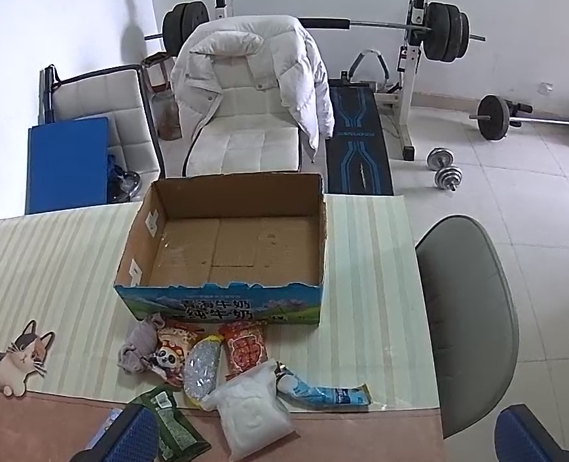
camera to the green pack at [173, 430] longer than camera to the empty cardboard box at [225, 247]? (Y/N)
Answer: N
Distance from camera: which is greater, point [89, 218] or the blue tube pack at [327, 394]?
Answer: point [89, 218]
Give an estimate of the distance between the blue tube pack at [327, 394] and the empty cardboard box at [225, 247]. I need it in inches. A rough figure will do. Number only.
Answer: 14
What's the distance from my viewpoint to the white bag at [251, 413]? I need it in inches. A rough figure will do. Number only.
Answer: 20
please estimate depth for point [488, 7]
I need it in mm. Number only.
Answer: 1813
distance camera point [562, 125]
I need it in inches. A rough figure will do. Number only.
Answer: 90
